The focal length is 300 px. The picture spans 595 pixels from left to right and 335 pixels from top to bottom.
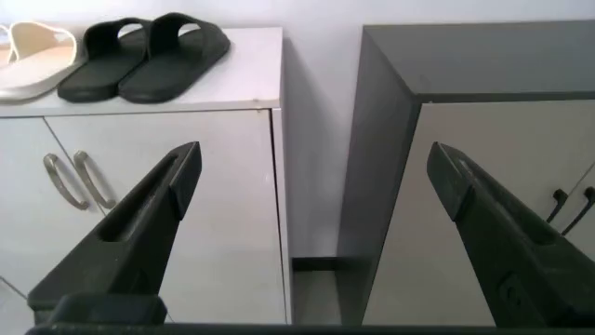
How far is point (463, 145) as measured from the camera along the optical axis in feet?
1.12

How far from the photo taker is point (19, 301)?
21.75 inches

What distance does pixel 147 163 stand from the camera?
361 mm

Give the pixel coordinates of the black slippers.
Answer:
(144, 46)

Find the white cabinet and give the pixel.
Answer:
(237, 214)

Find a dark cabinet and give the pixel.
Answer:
(465, 56)
